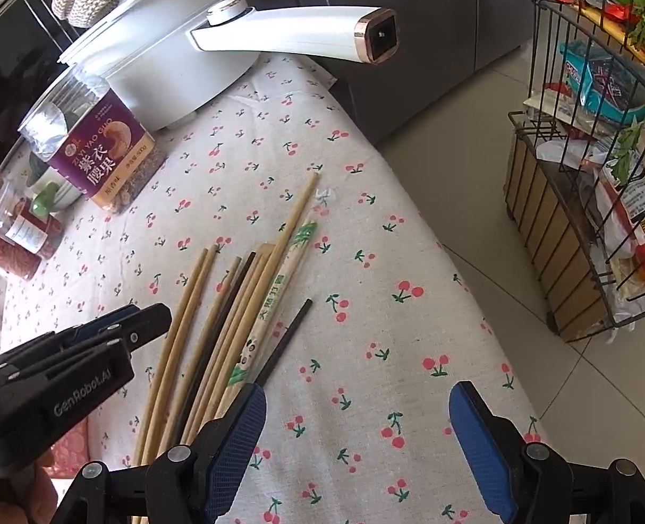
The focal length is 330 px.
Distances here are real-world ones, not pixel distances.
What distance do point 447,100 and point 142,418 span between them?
81.0cm

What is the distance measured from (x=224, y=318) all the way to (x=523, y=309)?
0.440 m

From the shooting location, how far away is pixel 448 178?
57.2cm

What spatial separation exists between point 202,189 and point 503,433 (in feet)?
0.938

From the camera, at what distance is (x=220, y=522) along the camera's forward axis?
146 mm

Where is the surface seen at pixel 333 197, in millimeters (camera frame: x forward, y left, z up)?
(227, -7, 45)

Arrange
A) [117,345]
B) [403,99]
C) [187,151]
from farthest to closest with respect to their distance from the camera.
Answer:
1. [403,99]
2. [187,151]
3. [117,345]

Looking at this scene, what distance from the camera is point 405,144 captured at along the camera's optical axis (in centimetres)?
63.3

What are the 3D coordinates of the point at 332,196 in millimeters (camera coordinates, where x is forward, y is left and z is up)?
(227, -6, 46)

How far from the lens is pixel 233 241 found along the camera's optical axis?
0.239 metres

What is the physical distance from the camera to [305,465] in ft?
0.495

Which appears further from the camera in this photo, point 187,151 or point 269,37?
point 187,151

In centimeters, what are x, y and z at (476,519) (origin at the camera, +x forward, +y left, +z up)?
(10.9, -7.3, -12.5)

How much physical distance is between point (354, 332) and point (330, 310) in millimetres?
20

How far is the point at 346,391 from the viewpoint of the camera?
164mm

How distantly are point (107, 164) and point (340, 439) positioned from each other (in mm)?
320

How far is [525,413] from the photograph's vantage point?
0.131 metres

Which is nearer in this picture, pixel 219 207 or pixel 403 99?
pixel 219 207

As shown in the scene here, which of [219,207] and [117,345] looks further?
[219,207]

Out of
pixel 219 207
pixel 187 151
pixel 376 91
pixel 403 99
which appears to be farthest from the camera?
pixel 403 99

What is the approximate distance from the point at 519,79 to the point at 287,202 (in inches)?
32.87

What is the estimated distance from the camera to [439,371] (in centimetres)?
15.4

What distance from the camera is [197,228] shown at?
0.848ft
